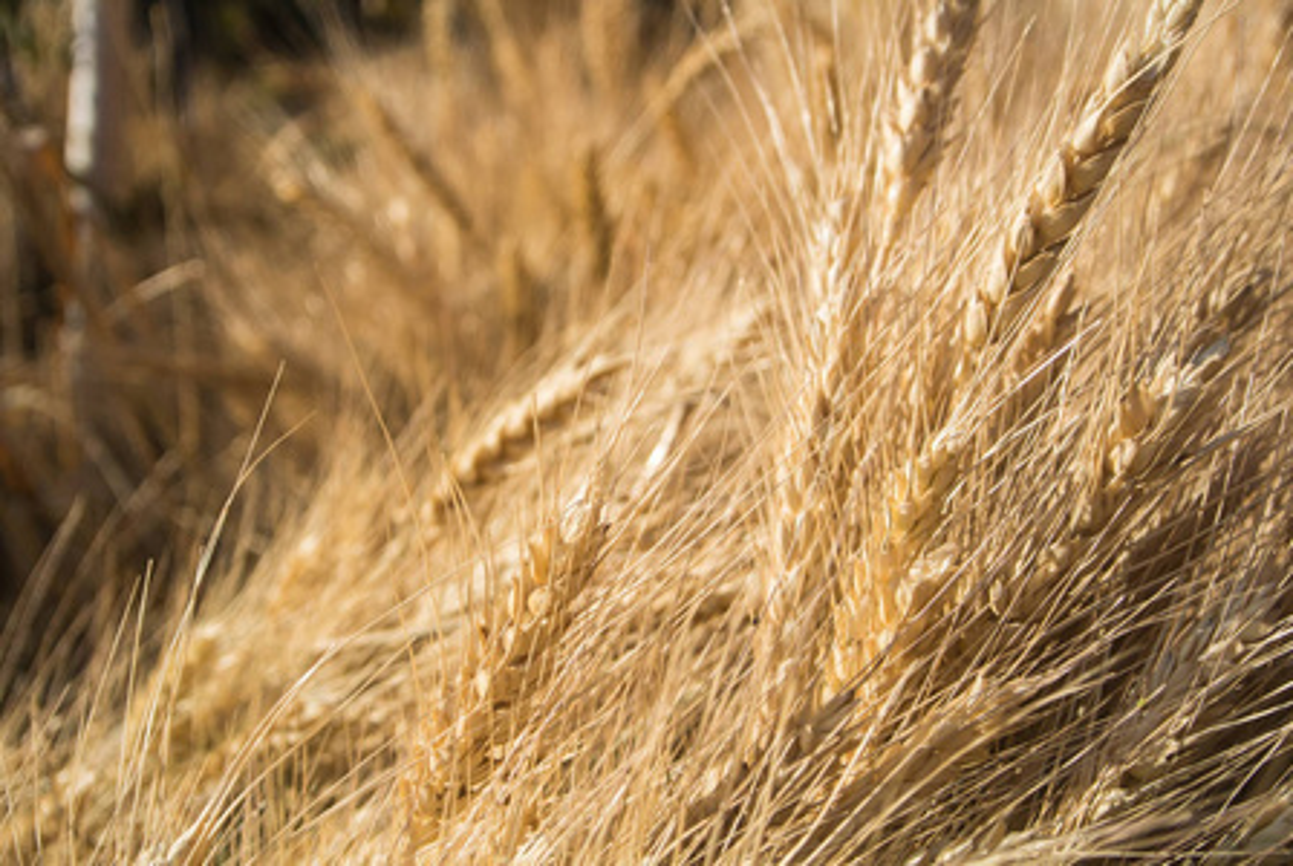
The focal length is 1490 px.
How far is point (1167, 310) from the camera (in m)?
0.249
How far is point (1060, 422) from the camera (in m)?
0.239
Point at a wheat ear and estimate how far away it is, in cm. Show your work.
Position in the image: (806, 495)
Edge pixels: (766, 743), (835, 206)
Size in pixels = √((835 − 766)² + (743 − 206)²) = 541 px
True size ≈ 9.0 cm
Distance = focal length × true size / size in pixels = 1490 × 9.0 / 541 = 24.8 cm
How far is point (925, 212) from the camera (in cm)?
26.3
